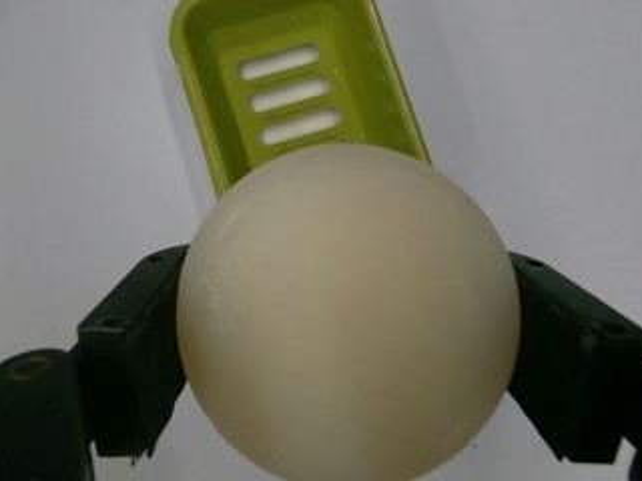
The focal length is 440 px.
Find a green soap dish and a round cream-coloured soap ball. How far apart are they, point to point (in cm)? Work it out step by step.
Green soap dish: pixel (293, 85), depth ≈ 21.9 cm
Round cream-coloured soap ball: pixel (350, 301), depth ≈ 7.2 cm
Gap across the image ≈ 8.9 cm
Depth gap = 21.9 - 7.2 = 14.7 cm
Total distance = sqrt(gap across the image^2 + depth gap^2) = sqrt(8.9^2 + 14.7^2) = 17.2 cm
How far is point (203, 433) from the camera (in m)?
0.210
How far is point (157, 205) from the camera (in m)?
0.220
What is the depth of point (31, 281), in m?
0.213
